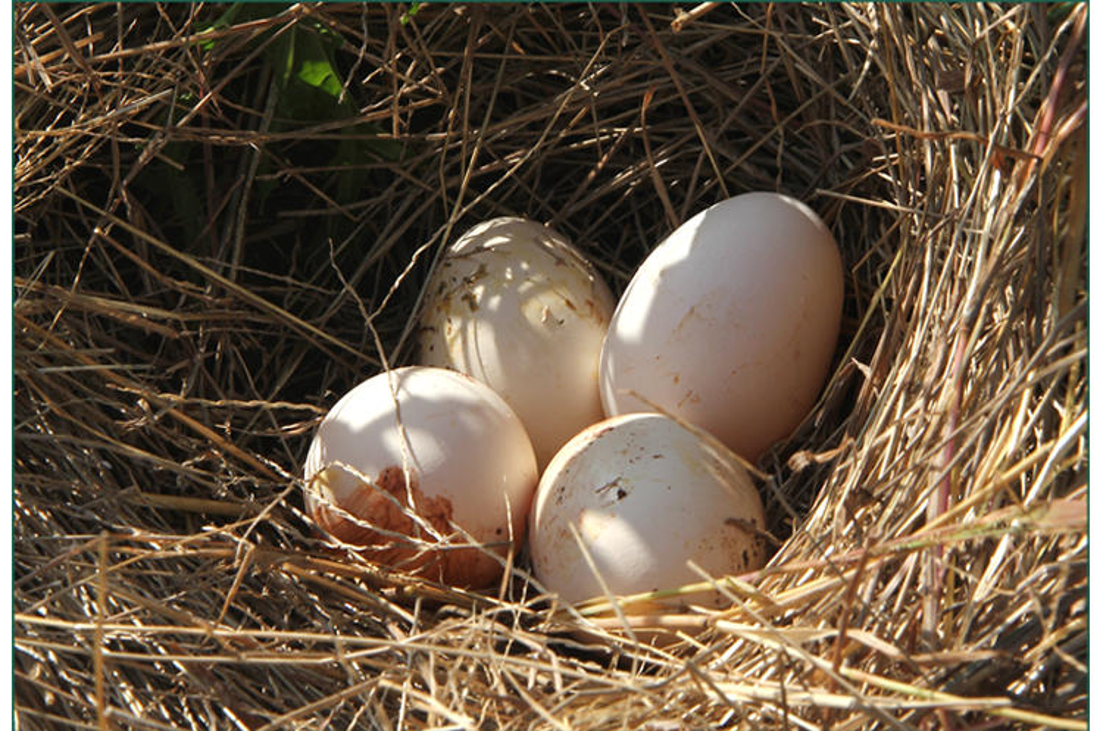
To grasp the egg located at 730,322, the gripper must open about 1.6 inches.
The egg located at 730,322 sits 13.5 inches from the camera.
